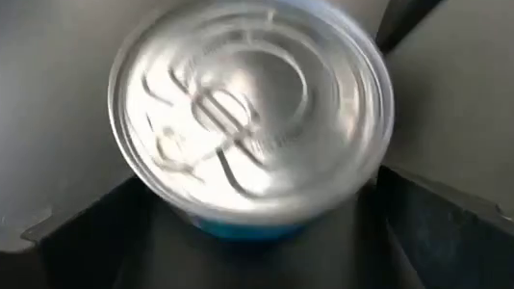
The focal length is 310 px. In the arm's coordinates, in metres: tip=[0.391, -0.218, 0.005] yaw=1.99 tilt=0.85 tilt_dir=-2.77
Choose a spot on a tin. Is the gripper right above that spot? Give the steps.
Tin: at (251, 105)
Going straight down, the gripper lands at: (263, 177)
Error right in the image ~ -0.007 m
Error up in the image ~ 0.011 m
Image right, in the arm's axes = (cos(yaw), sin(yaw)) = (cos(1.99), sin(1.99)) = (-0.407, 0.913)
Image up, in the arm's axes = (-sin(yaw), cos(yaw)) = (-0.913, -0.407)
Move = error right * image right + error up * image up = -0.007 * (-0.407, 0.913) + 0.011 * (-0.913, -0.407) = (-0.007, -0.011) m
New position = tip + move = (0.391, -0.218) + (-0.007, -0.011) = (0.384, -0.229) m
Distance to move = sqrt((-0.007)**2 + (-0.011)**2) = 0.013 m
Lined up (within 0.02 m)? 0.013 < 0.02, so yes
